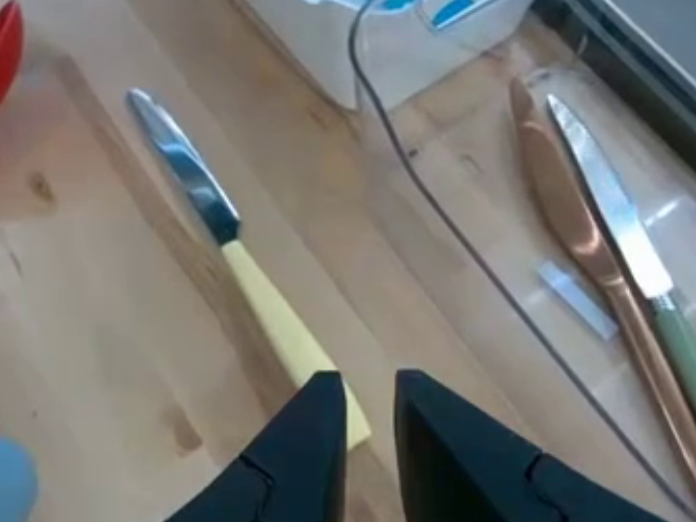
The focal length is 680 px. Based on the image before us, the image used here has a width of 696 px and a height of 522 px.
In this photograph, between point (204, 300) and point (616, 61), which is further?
point (616, 61)

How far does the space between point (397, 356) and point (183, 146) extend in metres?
0.150

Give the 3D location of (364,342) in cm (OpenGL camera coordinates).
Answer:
(0.7, -3.7, -30.5)

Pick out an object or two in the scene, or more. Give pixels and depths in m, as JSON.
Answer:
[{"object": "pale-handled knife", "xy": [237, 263], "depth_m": 0.313}]

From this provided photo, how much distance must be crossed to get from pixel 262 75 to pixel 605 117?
0.180 metres

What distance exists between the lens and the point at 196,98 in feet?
1.166

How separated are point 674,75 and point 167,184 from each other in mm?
260

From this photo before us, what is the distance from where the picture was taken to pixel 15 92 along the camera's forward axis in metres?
0.353

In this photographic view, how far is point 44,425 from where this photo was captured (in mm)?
283

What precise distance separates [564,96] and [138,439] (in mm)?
271

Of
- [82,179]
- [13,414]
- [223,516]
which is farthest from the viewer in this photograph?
[82,179]

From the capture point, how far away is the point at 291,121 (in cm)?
35.2

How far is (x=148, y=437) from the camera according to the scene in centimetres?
28.3

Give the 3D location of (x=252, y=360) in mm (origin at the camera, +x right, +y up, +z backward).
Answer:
(-43, -45, -299)

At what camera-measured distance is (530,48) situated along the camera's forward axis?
37.4 cm

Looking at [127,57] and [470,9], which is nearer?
[470,9]

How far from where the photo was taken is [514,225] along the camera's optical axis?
33.2cm

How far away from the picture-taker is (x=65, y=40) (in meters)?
0.368
